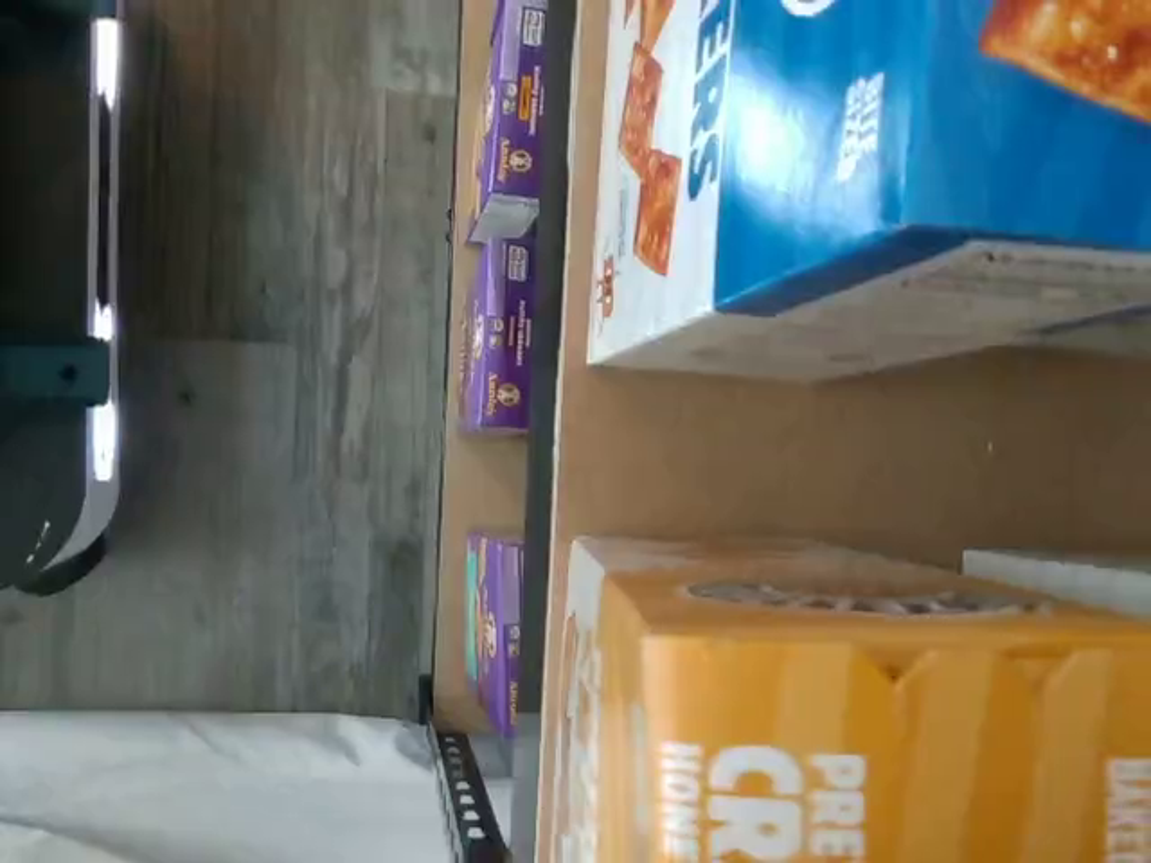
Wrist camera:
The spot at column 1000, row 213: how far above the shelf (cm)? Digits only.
21.3
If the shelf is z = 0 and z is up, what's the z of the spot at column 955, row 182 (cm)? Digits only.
21.2
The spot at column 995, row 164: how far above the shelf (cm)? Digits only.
21.3
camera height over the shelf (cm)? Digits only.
33.3
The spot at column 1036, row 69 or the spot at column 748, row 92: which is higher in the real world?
spot at column 1036, row 69
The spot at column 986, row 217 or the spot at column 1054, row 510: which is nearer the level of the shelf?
spot at column 1054, row 510
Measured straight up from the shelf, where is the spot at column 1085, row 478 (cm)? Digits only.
0.0
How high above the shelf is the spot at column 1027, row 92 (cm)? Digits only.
21.4
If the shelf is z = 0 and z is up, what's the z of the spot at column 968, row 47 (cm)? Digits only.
21.3
